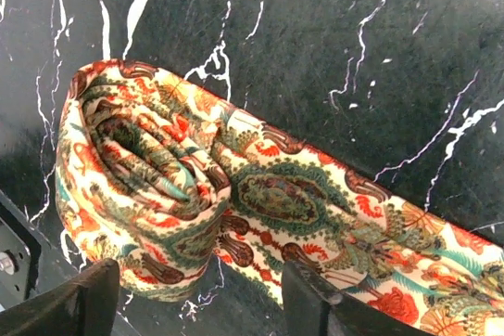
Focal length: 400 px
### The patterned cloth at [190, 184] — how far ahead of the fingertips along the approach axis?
Looks like 2.4 centimetres.

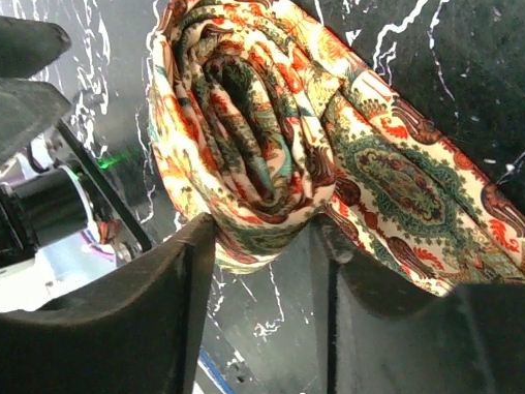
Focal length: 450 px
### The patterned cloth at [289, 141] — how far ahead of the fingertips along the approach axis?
Looks like 1.8 centimetres.

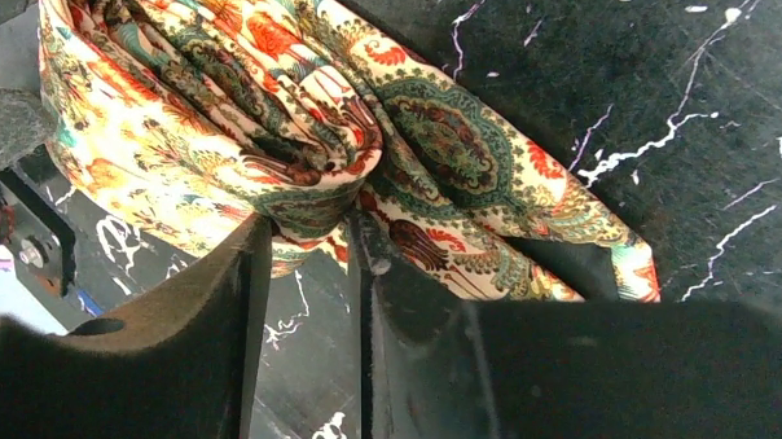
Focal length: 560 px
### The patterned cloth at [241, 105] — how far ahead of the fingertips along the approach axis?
Looks like 2.3 centimetres.

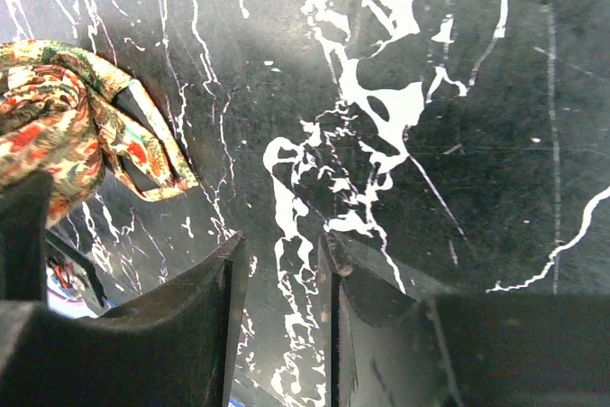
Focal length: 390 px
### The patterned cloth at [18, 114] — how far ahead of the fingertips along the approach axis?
Looks like 6.1 centimetres.

